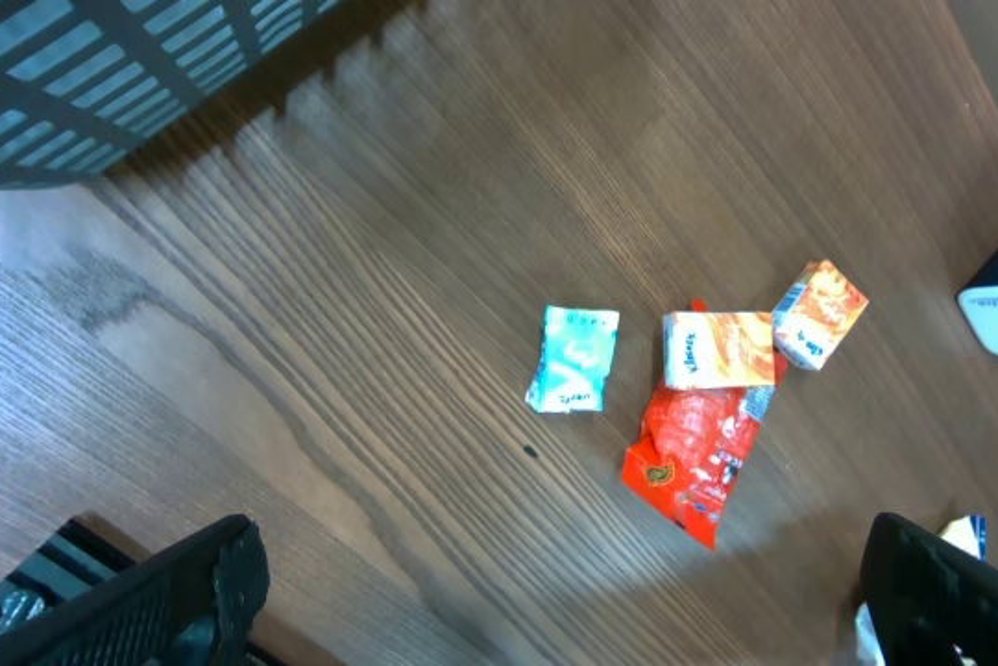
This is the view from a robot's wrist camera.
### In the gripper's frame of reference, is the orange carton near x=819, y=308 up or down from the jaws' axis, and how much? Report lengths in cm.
The up/down move of the end effector in its own frame that lines it up with the orange carton near x=819, y=308 is 11.5 centimeters down.

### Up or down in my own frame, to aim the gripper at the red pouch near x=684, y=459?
For pointing at the red pouch near x=684, y=459, the required vertical shift in gripper coordinates is down.

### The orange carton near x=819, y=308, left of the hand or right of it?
To center on the orange carton near x=819, y=308, the arm must translate right.

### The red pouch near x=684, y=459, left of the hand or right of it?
To center on the red pouch near x=684, y=459, the arm must translate right.

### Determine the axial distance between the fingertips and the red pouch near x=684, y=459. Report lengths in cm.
To be level with the red pouch near x=684, y=459, the gripper must still advance 27.8 centimeters.

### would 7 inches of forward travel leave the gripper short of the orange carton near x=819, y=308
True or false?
true

